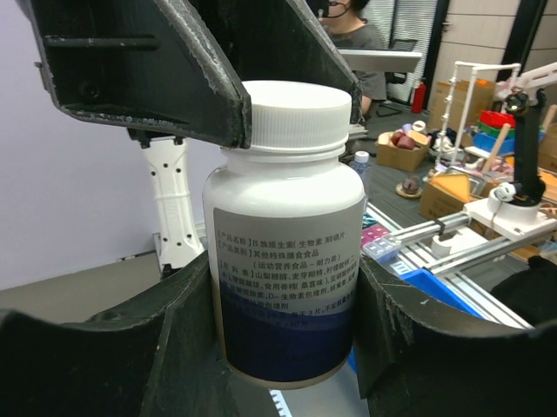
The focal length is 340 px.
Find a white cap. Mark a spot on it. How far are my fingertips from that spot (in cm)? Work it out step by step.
Where the fingertips would meet: at (285, 252), depth ≈ 14.9 cm
White cap: at (298, 117), depth ≈ 8.1 cm
Ahead = object depth - fingertip depth = 8.1 - 14.9 = -6.8 cm
Right of the fingertips ≈ 0.3 cm
Down from the fingertips ≈ -4.1 cm
Total distance = sqrt(ahead^2 + right^2 + down^2) = sqrt((-6.8)^2 + 0.3^2 + (-4.1)^2) = 7.9 cm
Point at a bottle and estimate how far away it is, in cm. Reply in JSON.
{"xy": [283, 204], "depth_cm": 8.5}
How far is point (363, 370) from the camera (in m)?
0.110
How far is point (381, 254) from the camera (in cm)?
72.8
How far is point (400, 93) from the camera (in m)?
4.694
